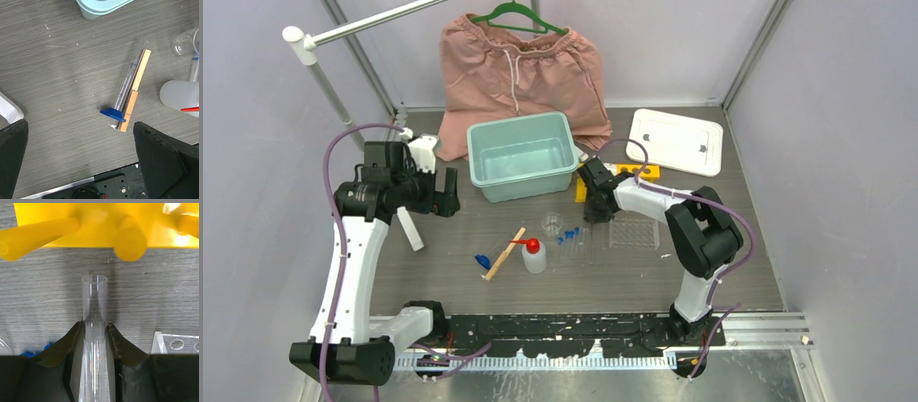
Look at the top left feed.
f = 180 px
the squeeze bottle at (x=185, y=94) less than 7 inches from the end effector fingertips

No.

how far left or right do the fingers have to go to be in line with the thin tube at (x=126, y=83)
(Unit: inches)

3.7 inches right.

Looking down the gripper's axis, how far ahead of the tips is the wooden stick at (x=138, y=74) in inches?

7.6 inches.

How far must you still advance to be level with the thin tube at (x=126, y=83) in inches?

7.3 inches.

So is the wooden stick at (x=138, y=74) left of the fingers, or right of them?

Right.

